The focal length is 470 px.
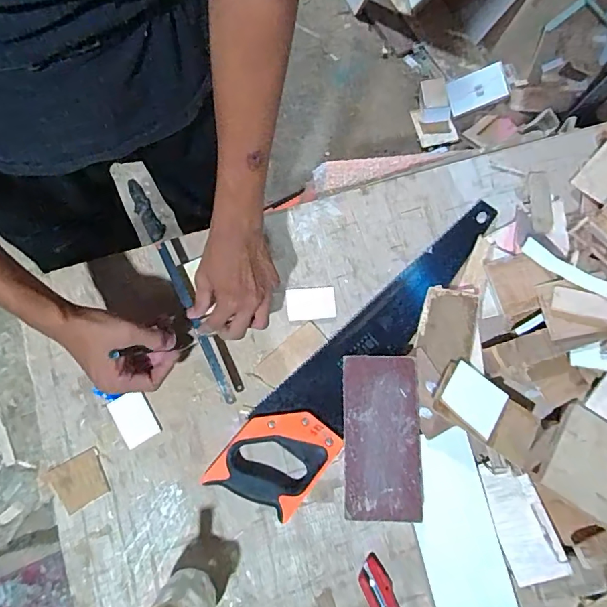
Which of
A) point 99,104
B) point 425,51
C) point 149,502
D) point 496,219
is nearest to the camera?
point 99,104

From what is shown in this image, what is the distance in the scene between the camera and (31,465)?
1.196 m

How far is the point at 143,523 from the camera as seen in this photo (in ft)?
1.857

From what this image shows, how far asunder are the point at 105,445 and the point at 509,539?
1.674ft

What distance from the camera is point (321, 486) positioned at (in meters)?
0.593

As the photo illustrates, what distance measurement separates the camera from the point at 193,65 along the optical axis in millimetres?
461

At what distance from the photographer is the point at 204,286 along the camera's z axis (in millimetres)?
546

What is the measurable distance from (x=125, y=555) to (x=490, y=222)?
25.45 inches

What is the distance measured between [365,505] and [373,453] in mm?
59

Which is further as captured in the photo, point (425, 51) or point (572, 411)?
point (425, 51)

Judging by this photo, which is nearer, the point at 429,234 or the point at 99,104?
the point at 99,104

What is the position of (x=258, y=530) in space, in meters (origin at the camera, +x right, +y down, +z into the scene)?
(-0.056, 0.278, 0.573)

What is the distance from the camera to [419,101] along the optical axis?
1501 mm

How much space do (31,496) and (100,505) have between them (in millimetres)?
790

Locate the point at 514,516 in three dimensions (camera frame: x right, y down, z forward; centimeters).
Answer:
(25.9, 26.1, 57.1)

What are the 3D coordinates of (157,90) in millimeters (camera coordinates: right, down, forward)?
(-139, -203, 444)

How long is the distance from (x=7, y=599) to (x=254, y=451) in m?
0.870

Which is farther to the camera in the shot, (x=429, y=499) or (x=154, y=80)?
(x=429, y=499)

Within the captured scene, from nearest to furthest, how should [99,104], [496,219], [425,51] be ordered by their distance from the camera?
[99,104], [496,219], [425,51]

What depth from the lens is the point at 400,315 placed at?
63.1 cm

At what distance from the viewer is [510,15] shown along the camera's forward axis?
1419 millimetres

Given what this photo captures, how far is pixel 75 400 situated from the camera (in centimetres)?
58.9

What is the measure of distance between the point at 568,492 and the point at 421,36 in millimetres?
1494
